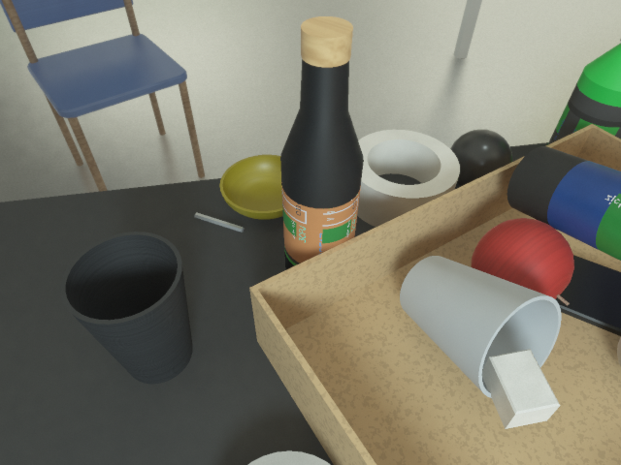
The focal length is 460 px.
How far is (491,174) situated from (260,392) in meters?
0.278

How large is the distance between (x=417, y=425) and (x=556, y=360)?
5.18 inches

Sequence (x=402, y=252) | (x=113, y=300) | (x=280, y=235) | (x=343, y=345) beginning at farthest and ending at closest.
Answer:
(x=280, y=235) > (x=402, y=252) > (x=343, y=345) > (x=113, y=300)

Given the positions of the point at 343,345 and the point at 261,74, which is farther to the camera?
the point at 261,74

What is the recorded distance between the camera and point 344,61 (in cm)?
26.5

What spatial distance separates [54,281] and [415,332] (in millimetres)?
330

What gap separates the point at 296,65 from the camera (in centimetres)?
258.6

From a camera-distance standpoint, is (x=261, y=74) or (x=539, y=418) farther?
(x=261, y=74)

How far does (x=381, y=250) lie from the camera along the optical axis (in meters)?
0.390

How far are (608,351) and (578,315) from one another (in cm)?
3.5

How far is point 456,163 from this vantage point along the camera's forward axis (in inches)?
18.53

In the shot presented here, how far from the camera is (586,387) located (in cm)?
35.3

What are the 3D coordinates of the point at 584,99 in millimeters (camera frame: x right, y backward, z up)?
(288, -479, 140)

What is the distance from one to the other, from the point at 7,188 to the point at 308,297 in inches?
75.90

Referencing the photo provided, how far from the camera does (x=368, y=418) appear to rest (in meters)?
0.334

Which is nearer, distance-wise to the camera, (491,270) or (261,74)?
(491,270)

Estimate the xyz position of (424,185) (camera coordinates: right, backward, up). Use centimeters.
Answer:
(11.2, -44.6, 4.6)

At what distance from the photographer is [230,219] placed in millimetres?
478

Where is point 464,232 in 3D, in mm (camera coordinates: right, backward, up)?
(156, -462, 0)

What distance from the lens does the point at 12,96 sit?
2324 mm

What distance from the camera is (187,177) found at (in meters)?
1.901

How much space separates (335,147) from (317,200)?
41 millimetres

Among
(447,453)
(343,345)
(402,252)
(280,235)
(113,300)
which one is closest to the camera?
(447,453)
